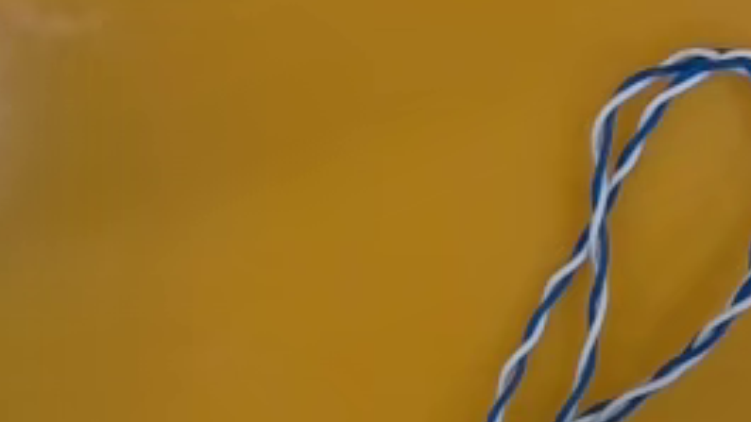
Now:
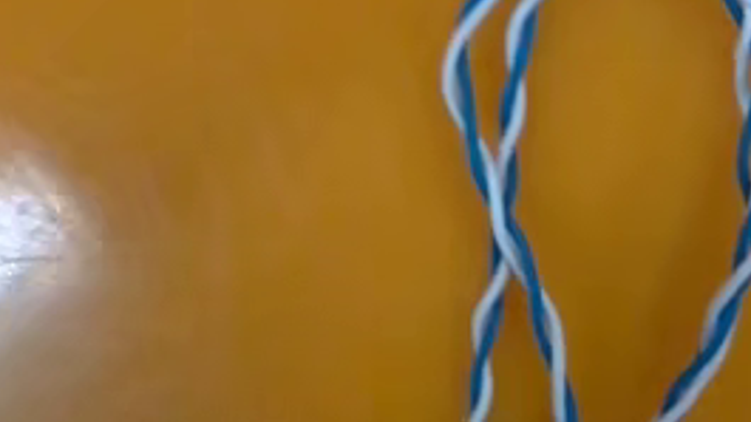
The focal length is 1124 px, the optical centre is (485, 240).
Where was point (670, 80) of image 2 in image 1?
[732, 173]
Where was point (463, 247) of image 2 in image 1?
[559, 233]
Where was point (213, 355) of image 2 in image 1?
[367, 247]
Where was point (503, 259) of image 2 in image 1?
[586, 248]
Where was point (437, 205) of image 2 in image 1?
[556, 200]
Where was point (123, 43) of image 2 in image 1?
[391, 23]
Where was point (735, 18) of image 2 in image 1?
out of view
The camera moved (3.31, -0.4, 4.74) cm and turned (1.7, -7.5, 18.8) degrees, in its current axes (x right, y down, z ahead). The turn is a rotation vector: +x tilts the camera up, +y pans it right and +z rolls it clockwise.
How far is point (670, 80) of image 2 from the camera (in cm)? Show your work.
Same point in image 1: (732, 173)
Lens distortion: small
Without the rotation = (732, 173) rotated by (-1.7, 7.5, -18.8) degrees = (857, 101)
Shift in x = 857 - 670 = 187 px
Pixels from centre = 857 - 485 = 372 px
Depth = (focal length · move right - pixels from centre · move ahead) / shift = (1124 · 3.31 - 372 · 4.74) / 187 = (3720.44 - 1763.28) / 187 = 1957.16 / 187 = 10.5 cm
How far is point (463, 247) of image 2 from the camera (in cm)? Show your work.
Same point in image 1: (559, 233)
Lens distortion: small
Without the rotation = (559, 233) rotated by (-1.7, 7.5, -18.8) degrees = (705, 218)
Shift in x = 705 - 463 = 242 px
Pixels from centre = 705 - 485 = 220 px
Depth = (focal length · move right - pixels from centre · move ahead) / shift = (1124 · 3.31 - 220 · 4.74) / 242 = (3720.44 - 1042.8) / 242 = 2677.64 / 242 = 11.1 cm
